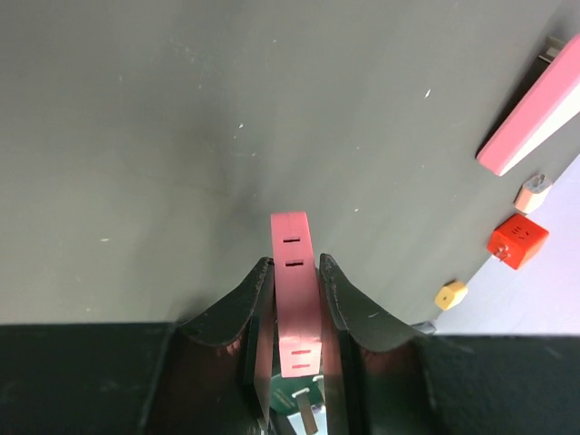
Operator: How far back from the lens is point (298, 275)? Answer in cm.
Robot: 12.8 cm or so.
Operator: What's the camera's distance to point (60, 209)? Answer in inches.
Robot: It's 6.3 in away.
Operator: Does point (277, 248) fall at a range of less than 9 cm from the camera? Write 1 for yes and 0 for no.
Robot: 0
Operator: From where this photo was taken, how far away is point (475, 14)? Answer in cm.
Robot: It's about 24.1 cm away.
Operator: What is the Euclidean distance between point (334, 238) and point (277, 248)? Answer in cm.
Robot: Best guess: 18.2 cm.
